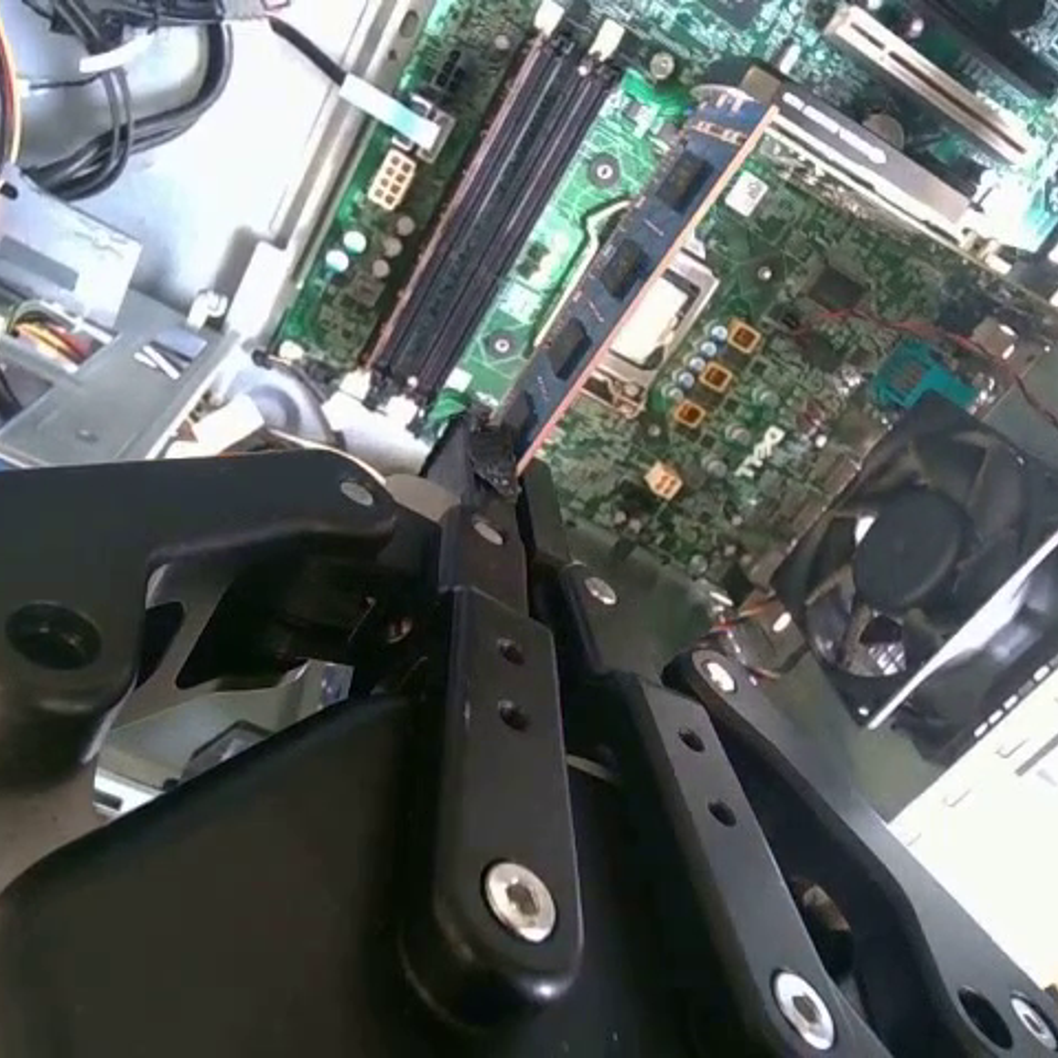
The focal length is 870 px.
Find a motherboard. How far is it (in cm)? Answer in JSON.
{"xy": [832, 287], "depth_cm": 34.2}
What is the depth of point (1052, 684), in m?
0.242
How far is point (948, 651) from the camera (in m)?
0.254
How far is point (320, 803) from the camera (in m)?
0.072
